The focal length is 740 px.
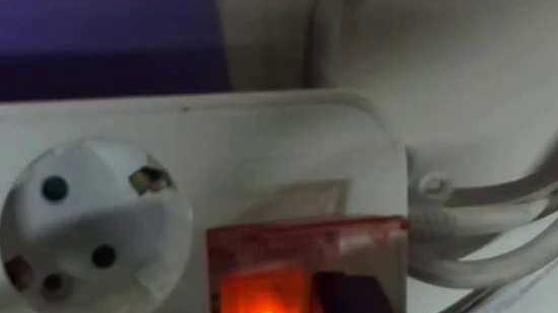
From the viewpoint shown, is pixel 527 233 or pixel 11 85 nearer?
pixel 11 85

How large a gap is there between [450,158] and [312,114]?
0.086m

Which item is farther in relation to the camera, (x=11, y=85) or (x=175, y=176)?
(x=11, y=85)

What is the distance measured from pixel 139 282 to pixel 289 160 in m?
0.043

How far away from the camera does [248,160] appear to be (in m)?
0.162

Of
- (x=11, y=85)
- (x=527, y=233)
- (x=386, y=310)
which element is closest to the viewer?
(x=386, y=310)

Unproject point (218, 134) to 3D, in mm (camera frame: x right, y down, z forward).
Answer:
(-13, -5, 159)

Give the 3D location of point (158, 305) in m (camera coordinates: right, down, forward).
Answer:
(-0.026, 0.032, 0.155)

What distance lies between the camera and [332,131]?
6.71 inches

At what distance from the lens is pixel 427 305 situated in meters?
0.236

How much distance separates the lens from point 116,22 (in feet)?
0.617

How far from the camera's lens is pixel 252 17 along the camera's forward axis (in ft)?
0.681

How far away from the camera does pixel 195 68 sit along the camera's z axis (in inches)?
7.81

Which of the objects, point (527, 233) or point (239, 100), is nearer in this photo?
point (239, 100)

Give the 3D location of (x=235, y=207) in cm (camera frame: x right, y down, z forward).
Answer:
(-1.0, 1.1, 16.2)

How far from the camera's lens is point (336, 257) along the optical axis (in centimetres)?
17.0

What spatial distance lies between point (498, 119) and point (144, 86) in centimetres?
11.8

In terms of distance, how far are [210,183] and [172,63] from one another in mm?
49

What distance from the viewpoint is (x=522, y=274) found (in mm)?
224

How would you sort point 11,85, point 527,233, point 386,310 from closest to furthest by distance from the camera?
point 386,310, point 11,85, point 527,233

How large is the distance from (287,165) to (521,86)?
0.116m

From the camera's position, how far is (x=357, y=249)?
171mm

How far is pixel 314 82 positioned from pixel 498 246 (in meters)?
0.085
